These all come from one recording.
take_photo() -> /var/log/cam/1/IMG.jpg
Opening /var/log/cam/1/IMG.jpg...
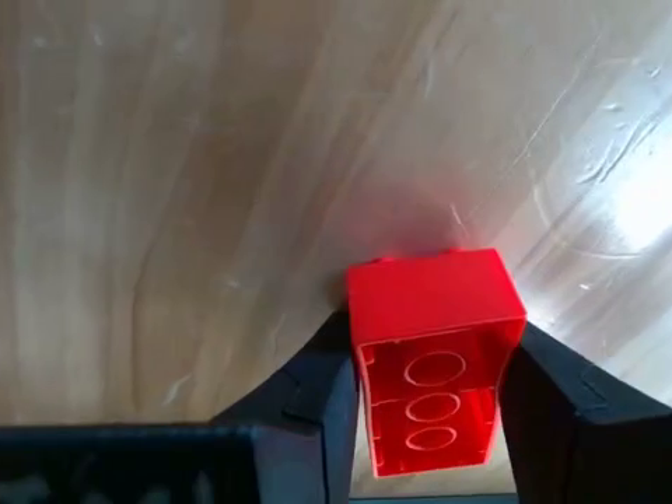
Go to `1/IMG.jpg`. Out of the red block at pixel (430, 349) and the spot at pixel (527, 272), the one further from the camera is the spot at pixel (527, 272).
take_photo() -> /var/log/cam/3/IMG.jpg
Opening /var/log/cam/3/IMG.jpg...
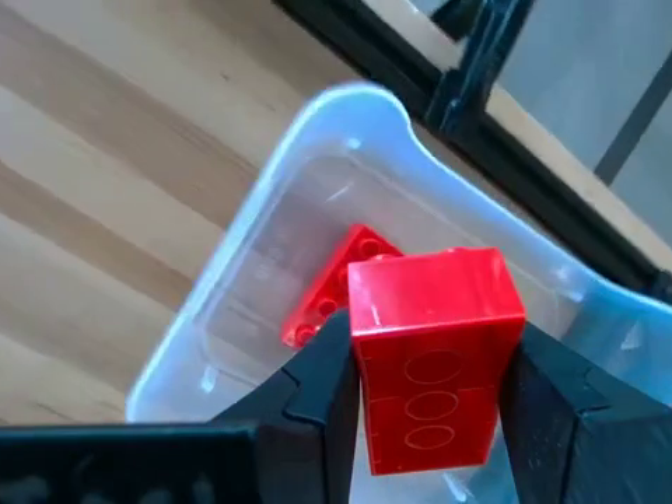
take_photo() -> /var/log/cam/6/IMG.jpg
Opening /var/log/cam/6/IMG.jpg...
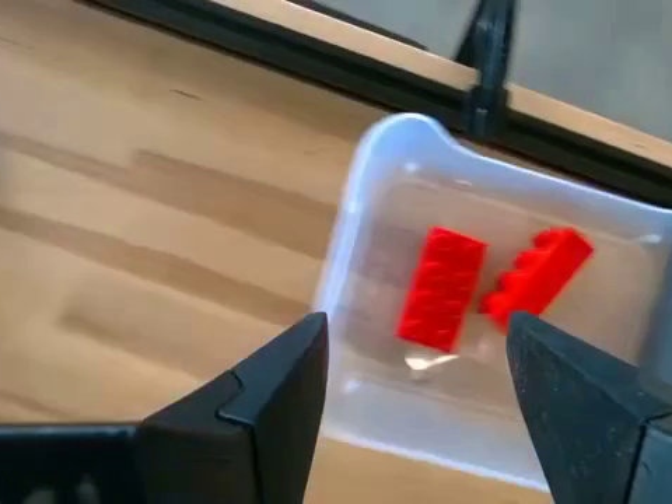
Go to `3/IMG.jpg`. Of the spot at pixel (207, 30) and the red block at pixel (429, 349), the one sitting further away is the spot at pixel (207, 30).
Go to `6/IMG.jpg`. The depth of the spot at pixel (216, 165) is 11 inches.
